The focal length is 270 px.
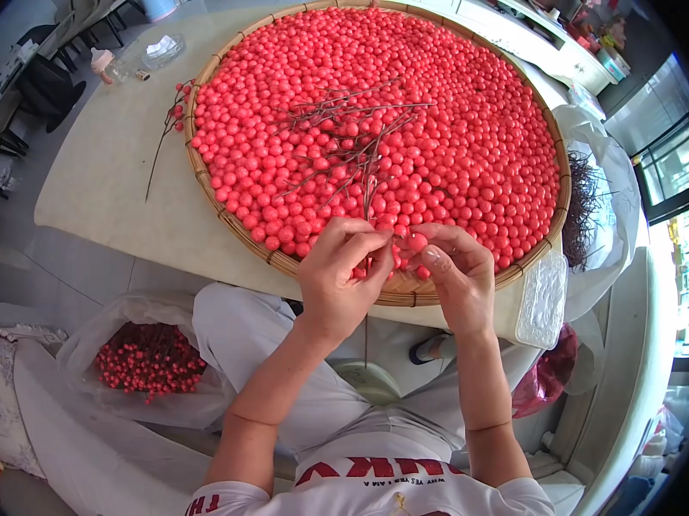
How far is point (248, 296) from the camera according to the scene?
1.177 feet

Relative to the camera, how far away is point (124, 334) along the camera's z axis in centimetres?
59.2

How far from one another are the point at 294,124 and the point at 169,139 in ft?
0.802

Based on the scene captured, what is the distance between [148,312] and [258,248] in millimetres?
470

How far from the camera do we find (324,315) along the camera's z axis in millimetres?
213

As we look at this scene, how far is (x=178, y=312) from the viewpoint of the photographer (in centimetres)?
55.6

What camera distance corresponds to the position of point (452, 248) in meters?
0.239

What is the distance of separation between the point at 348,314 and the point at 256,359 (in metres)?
0.205

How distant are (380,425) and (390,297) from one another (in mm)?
271

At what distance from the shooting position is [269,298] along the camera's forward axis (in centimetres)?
37.9

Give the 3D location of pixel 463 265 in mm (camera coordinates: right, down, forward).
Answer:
(114, 7, 236)

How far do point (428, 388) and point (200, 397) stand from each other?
1.916ft

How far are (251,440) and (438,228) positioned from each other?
1.000 ft

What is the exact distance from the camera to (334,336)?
0.230m

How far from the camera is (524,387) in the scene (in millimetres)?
587

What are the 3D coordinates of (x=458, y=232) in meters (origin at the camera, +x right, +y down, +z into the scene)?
(0.101, -0.023, 0.220)

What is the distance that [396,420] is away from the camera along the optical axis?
16.30 inches

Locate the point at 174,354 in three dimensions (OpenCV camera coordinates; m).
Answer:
(-0.489, 0.283, 0.616)
